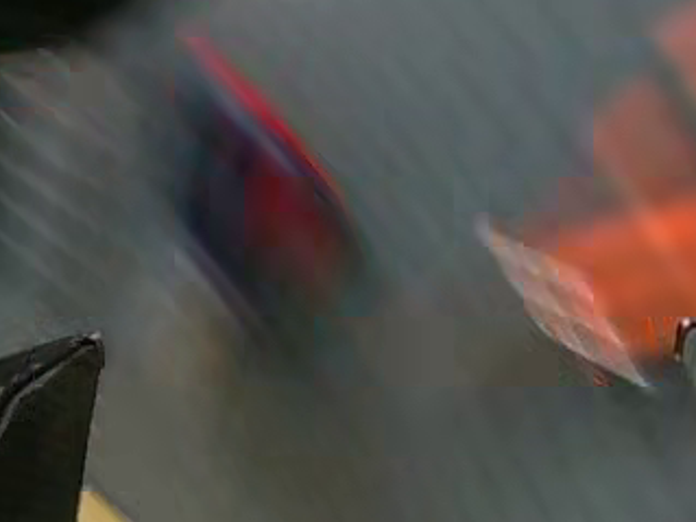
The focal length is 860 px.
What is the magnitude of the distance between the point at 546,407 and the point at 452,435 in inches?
1.67

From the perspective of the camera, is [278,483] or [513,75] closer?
[513,75]

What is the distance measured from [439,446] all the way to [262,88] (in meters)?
0.16

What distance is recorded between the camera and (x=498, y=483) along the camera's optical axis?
306 mm

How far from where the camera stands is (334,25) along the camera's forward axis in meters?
0.32

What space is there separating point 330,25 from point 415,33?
3.9 centimetres

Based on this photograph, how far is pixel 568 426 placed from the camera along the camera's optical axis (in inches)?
11.13

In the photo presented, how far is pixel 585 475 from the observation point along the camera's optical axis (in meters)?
0.28

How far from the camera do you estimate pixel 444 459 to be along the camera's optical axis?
1.054 feet

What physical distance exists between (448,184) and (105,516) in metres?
0.32

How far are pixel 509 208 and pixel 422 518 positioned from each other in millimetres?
130

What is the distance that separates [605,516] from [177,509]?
9.74 inches

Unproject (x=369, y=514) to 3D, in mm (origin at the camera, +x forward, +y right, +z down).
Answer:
(354, 9, 105)

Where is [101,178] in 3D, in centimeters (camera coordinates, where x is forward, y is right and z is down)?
(43.0, -12.4, -4.2)

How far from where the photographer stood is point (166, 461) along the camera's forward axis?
0.45m

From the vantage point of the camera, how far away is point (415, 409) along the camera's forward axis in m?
0.33

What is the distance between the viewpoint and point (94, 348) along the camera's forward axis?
10.2 centimetres

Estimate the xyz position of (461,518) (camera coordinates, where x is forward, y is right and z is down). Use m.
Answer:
(0.321, 0.042, 0.096)

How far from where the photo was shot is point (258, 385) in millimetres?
383
